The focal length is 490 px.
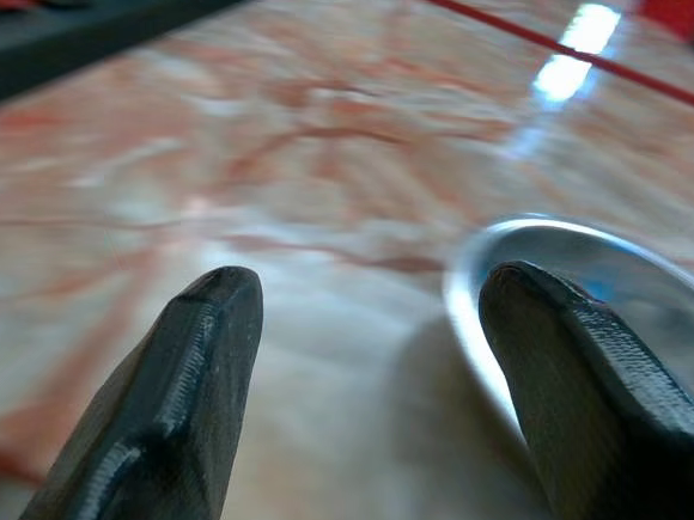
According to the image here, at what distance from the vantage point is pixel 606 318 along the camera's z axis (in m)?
0.071

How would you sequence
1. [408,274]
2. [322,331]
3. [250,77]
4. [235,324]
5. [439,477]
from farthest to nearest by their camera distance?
[250,77] → [408,274] → [322,331] → [439,477] → [235,324]

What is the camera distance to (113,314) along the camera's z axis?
0.634 ft

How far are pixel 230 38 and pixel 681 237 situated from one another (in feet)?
1.423

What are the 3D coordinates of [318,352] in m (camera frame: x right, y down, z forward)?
(-0.012, 0.039, 0.208)

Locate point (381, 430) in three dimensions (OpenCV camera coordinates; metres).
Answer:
(0.013, 0.066, 0.188)

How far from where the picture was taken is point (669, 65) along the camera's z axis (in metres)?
1.001

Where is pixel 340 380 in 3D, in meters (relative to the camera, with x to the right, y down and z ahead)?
(-0.003, 0.049, 0.200)

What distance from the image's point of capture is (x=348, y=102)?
1.348ft

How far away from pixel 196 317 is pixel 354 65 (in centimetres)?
46.2

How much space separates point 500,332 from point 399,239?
193 millimetres

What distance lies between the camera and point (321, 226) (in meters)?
0.275

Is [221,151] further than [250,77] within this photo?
No

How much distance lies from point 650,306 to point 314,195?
197 millimetres

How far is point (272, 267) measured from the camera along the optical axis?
0.239 metres

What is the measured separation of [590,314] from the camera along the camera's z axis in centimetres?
7.2

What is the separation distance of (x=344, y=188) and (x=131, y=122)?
13.9cm

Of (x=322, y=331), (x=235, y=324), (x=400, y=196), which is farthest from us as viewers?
(x=400, y=196)

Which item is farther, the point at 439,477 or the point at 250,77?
the point at 250,77

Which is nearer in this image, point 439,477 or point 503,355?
point 503,355

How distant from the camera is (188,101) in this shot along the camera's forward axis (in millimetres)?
335

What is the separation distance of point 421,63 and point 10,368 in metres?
0.507

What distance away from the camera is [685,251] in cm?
39.5
